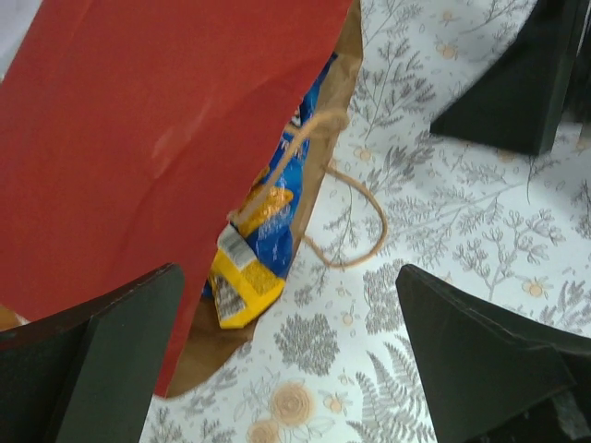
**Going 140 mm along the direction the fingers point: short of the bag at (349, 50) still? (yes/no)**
yes

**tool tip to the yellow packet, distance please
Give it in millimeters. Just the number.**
152

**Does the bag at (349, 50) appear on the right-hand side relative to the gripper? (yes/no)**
yes

